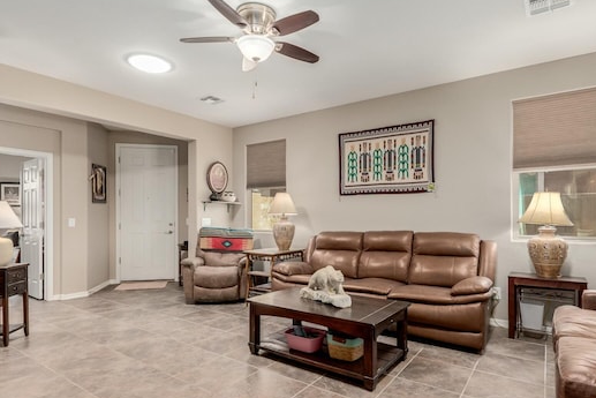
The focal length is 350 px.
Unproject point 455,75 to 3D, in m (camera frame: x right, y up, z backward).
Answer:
(1.71, 1.32, -3.82)

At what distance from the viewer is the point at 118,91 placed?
4435 mm

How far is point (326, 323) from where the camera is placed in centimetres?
247

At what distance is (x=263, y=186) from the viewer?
5.72 metres

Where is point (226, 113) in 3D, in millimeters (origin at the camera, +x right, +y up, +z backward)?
(-1040, 1242, -5330)

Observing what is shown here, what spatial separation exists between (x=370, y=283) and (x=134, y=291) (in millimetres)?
3888

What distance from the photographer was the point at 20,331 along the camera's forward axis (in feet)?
11.9

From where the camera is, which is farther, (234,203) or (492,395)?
(234,203)

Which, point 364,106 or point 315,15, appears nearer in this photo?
point 315,15

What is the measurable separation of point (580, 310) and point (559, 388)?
124 cm

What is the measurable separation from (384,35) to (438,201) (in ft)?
6.47

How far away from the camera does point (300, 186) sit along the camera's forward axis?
5.26 m

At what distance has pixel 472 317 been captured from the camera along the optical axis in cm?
282

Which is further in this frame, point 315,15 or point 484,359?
point 484,359

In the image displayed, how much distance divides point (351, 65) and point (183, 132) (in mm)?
2858

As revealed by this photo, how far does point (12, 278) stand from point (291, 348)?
8.82 ft

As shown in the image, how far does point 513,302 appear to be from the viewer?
3.20 meters

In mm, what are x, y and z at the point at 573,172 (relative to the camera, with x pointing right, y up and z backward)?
(2697, 257, -3363)

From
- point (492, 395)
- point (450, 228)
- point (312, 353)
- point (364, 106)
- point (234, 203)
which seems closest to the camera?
point (492, 395)

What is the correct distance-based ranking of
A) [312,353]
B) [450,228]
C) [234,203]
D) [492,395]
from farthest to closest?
1. [234,203]
2. [450,228]
3. [312,353]
4. [492,395]

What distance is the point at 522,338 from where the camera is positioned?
3.21m

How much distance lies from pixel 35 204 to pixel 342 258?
4437mm

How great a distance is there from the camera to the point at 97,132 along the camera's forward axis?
5904 mm
